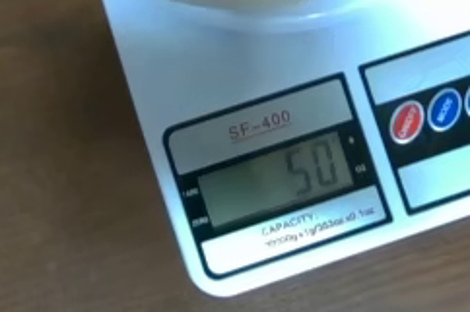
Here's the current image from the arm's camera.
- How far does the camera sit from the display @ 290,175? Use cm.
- It's 22 cm away.
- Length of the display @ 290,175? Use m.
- around 0.05 m
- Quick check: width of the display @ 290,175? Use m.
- I'd say 0.02 m.
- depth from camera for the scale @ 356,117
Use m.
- It's about 0.22 m away.
